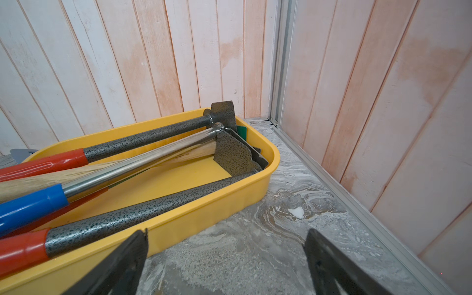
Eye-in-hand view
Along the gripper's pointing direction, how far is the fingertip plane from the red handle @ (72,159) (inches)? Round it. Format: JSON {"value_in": 5}
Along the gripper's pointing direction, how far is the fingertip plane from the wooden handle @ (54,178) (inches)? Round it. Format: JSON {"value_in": 4}
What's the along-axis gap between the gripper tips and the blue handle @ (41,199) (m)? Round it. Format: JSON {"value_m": 0.06}
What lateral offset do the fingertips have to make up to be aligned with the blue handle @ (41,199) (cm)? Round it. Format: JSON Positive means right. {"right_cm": -19}
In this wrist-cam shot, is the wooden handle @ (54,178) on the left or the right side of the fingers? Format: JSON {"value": "left"}
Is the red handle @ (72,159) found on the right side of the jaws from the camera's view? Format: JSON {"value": false}
